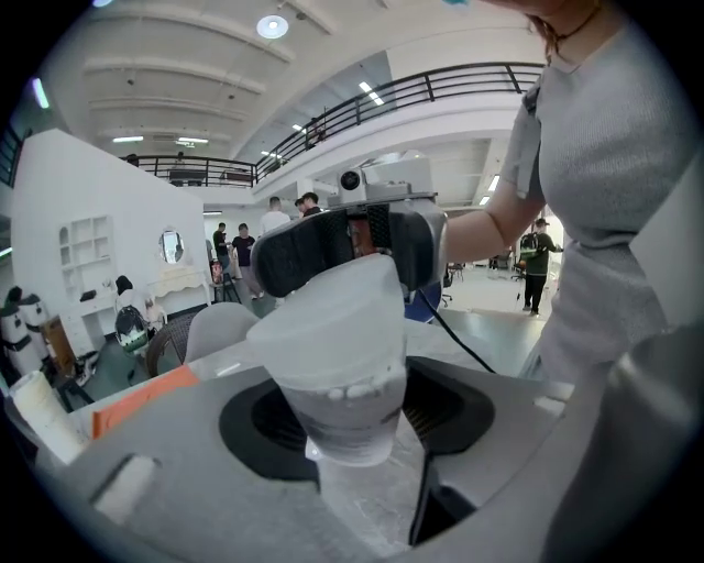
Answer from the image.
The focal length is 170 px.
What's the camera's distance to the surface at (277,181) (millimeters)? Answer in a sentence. Looking through the camera, the surface at (277,181) is about 3493 mm away.
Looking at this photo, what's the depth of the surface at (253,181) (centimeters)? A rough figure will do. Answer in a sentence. From where the picture was taken, the surface at (253,181) is about 436 cm away.
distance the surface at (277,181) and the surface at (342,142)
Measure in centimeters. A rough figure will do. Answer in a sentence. distance from the surface at (277,181) to the surface at (342,142) is roughly 206 cm
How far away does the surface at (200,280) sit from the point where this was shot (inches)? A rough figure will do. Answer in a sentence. The camera sees the surface at (200,280) at a depth of 84 in.
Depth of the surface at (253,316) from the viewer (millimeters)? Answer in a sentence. Measured from the camera, the surface at (253,316) is 700 mm away.
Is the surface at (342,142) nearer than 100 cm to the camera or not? nope
